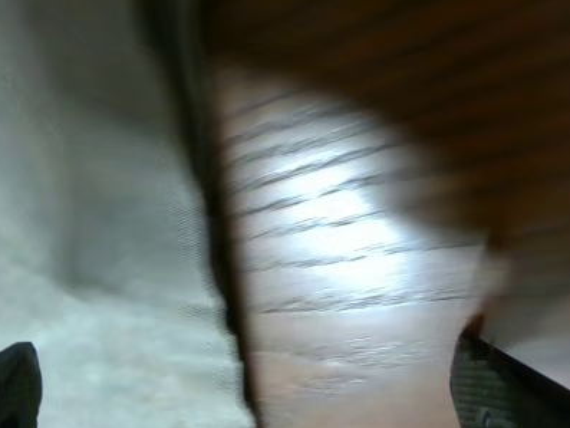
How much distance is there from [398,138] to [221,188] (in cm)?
3.3

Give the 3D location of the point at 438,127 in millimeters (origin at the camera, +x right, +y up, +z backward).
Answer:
(23, 13, -73)

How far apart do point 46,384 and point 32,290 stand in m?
0.04

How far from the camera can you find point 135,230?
9.8cm

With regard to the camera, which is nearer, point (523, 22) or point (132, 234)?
point (523, 22)

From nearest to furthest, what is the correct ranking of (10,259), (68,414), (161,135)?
1. (161,135)
2. (10,259)
3. (68,414)

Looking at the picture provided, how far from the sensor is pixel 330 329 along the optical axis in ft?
0.33

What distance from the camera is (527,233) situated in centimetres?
7.9

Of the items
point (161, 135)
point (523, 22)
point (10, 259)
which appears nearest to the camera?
point (523, 22)

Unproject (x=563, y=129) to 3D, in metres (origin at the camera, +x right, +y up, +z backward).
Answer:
(0.039, 0.012, -0.069)

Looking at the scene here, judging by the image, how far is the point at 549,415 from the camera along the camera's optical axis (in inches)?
2.76

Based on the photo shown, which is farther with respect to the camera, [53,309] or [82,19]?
[53,309]

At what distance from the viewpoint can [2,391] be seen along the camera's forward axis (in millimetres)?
78

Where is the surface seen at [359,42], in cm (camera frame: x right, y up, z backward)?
(1.1, 2.5, -6.9)

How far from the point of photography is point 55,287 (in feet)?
0.38

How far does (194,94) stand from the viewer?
0.258 feet

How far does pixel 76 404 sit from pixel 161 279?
0.07 m

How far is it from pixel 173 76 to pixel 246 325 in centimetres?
5.7

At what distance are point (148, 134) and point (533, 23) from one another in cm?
6.3

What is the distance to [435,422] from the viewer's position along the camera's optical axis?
0.11 meters

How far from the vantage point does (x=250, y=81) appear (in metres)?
0.08

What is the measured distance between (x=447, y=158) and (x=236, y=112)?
0.115ft

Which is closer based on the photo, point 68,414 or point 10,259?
point 10,259
